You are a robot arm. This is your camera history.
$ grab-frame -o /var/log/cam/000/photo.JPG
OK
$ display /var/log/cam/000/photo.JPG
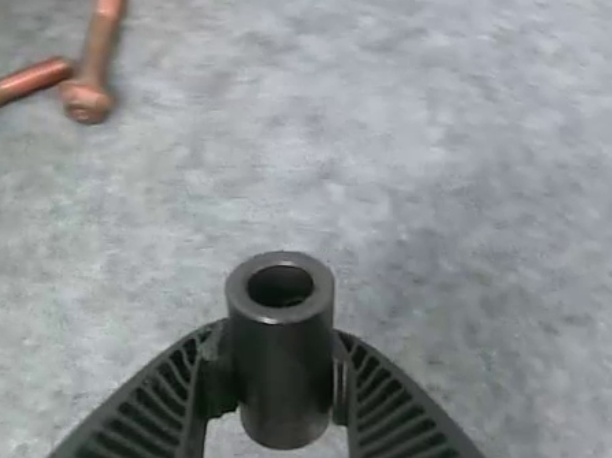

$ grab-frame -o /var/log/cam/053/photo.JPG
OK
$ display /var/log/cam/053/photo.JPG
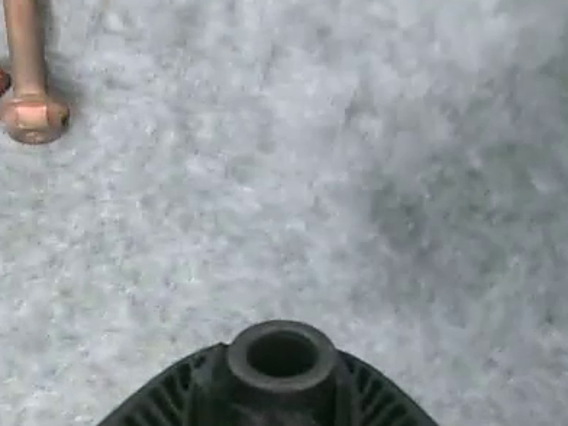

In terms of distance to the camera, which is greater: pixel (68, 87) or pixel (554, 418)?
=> Pixel (68, 87) lies farther out.
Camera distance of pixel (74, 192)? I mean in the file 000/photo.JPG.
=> Roughly 24.1 centimeters.
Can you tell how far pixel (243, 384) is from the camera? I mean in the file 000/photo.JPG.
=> About 12.0 centimeters from the camera.
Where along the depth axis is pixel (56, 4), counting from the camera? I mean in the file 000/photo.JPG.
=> Its depth is about 26.9 centimeters.
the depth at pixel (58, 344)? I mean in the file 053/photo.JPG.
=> It's about 20.8 centimeters away.
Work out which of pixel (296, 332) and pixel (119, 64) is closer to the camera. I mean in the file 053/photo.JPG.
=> Pretty sure it's pixel (296, 332).
